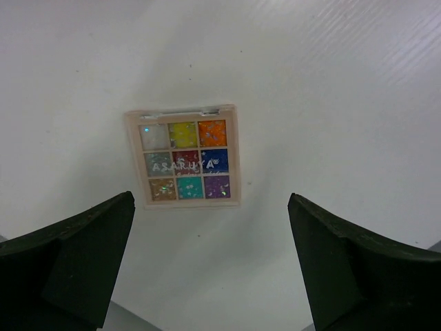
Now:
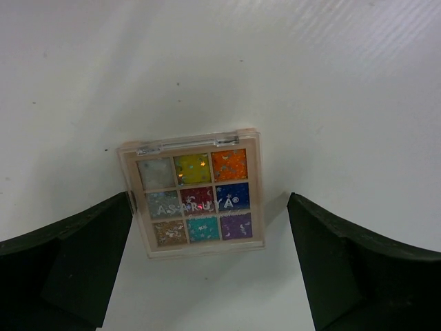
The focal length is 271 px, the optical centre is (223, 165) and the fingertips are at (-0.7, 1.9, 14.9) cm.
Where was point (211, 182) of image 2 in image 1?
[197, 147]
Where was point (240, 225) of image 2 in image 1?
[220, 186]
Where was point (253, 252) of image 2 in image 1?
[231, 210]
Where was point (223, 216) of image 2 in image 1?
[206, 176]
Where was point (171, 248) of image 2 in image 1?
[163, 203]
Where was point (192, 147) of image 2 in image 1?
[183, 116]
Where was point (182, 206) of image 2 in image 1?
[173, 165]
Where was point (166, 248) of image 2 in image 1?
[159, 203]
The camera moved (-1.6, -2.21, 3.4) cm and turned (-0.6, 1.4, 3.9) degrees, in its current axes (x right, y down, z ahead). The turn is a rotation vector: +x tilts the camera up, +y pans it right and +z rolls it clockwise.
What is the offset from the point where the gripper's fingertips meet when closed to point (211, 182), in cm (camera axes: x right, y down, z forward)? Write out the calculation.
Match in image 1: (197, 147)
Lens distortion: small
With the camera's turn undone = (197, 147) rotated by (0.6, -1.4, -3.9) degrees = (189, 146)
Parallax in y = 146 - 182 = -36 px
Pixels from centre = 146 - 165 = -19 px
Depth = (focal length · move down - pixels from centre · move ahead) / parallax = (271 · (-2.21) - (-19) · 3.4) / (-36) = (-598.91 - (-64.6)) / (-36) = -534.31 / (-36) = 14.8 cm
Right of the camera = (x - centre x) · depth / focal length = (211 - 223) · 14.8 / 271 = -0.7 cm
Down from the camera = (y - centre y) · depth / focal length = (182 - 165) · 14.8 / 271 = 0.9 cm
Offset = (right, down, depth) - fingertips = (-0.7, 0.9, 14.8) - (-0.7, 1.9, 14.9) = (0.0, -1.0, -0.1) cm
Between the fingers? maybe
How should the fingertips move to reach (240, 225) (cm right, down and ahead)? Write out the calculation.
Match in image 1: (220, 186)
Lens distortion: small
With the camera's turn undone = (220, 186) rotated by (0.6, -1.4, -3.9) degrees = (215, 184)
Parallax in y = 184 - 225 = -41 px
Pixels from centre = 184 - 165 = 19 px
Depth = (focal length · move down - pixels from centre · move ahead) / parallax = (271 · (-2.21) - 19 · 3.4) / (-41) = (-598.91 - 64.6) / (-41) = -663.51 / (-41) = 16.2 cm
Right of the camera = (x - centre x) · depth / focal length = (240 - 223) · 16.2 / 271 = 1.0 cm
Down from the camera = (y - centre y) · depth / focal length = (225 - 165) · 16.2 / 271 = 3.6 cm
Offset = (right, down, depth) - fingertips = (1.0, 3.6, 16.2) - (-0.7, 1.9, 14.9) = (1.7, 1.7, 1.3) cm
Between the fingers? no
